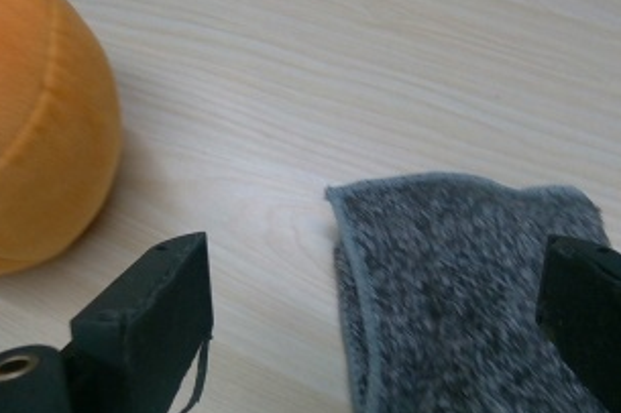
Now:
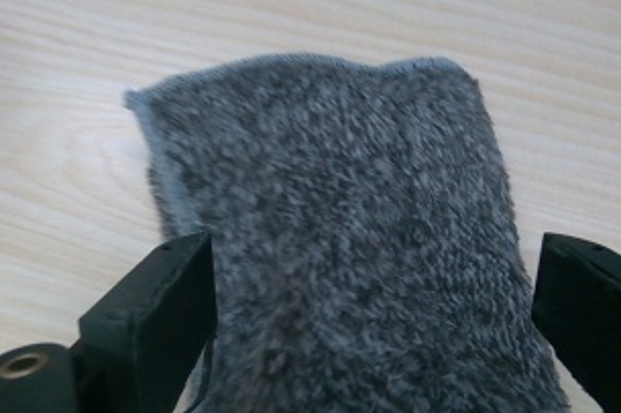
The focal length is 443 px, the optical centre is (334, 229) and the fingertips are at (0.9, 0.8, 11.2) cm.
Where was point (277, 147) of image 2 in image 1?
[445, 248]
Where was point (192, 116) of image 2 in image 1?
[376, 214]
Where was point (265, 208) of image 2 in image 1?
[430, 294]
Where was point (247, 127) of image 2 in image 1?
[420, 228]
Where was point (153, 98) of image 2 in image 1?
[347, 195]
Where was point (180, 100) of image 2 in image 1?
[368, 200]
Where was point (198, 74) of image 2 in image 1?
[383, 181]
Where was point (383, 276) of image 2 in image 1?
[531, 364]
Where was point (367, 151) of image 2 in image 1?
[515, 262]
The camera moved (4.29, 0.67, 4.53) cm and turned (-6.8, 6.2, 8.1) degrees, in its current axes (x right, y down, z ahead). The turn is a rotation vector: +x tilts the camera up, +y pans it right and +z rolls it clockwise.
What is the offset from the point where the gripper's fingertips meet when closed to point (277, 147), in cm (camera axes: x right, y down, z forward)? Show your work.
Match in image 1: (445, 248)
Lens distortion: small
With the camera's turn undone = (445, 248) rotated by (6.8, -6.2, -8.1) degrees = (393, 183)
Disparity in x = 393 - 277 = 116 px
Pixels from centre = 393 - 334 = 59 px
Depth = (focal length * move right - pixels from centre * move ahead) / disparity = (443 * 4.29 - 59 * 4.53) / 116 = (1900.47 - 267.27) / 116 = 1633.2 / 116 = 14.1 cm
Right of the camera = (x - centre x) * depth / focal length = (277 - 334) * 14.1 / 443 = -1.8 cm
Down from the camera = (y - centre y) * depth / focal length = (147 - 229) * 14.1 / 443 = -2.6 cm
From the fingertips = (right, down, depth) - fingertips = (-1.8, -2.6, 14.1) - (0.9, 0.8, 11.2) = (-2.7, -3.4, 2.9) cm
If I closed now, would that point be between the fingertips? no
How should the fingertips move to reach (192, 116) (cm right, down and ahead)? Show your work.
Match in image 1: (376, 214)
Lens distortion: small
With the camera's turn undone = (376, 214) rotated by (6.8, -6.2, -8.1) degrees = (322, 159)
Disparity in x = 322 - 192 = 130 px
Pixels from centre = 322 - 334 = -12 px
Depth = (focal length * move right - pixels from centre * move ahead) / disparity = (443 * 4.29 - (-12) * 4.53) / 130 = (1900.47 - (-54.36)) / 130 = 1954.83 / 130 = 15.0 cm
Right of the camera = (x - centre x) * depth / focal length = (192 - 334) * 15.0 / 443 = -4.8 cm
Down from the camera = (y - centre y) * depth / focal length = (116 - 229) * 15.0 / 443 = -3.8 cm
From the fingertips = (right, down, depth) - fingertips = (-4.8, -3.8, 15.0) - (0.9, 0.8, 11.2) = (-5.7, -4.6, 3.8) cm
If I closed now, would that point be between the fingertips? no
